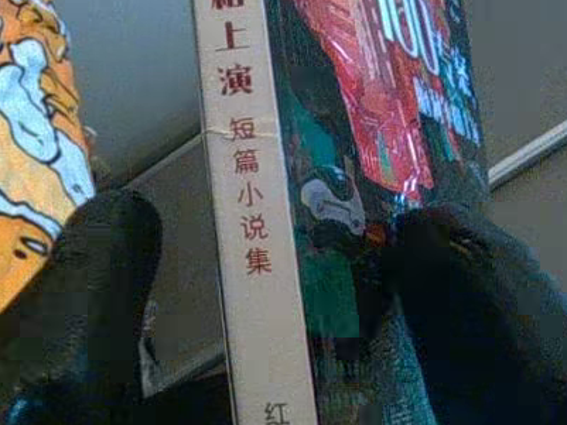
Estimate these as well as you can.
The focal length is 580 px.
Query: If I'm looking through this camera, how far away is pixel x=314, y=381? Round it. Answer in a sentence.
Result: The camera sees pixel x=314, y=381 at a depth of 8 centimetres.
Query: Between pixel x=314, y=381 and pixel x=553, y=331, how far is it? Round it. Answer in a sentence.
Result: The direct distance between pixel x=553, y=331 and pixel x=314, y=381 works out to 3 centimetres.
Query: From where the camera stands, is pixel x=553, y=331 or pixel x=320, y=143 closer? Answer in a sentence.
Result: The nearer to the camera, of pixel x=553, y=331 and pixel x=320, y=143, is pixel x=553, y=331.
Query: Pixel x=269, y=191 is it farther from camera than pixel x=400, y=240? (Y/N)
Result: N.
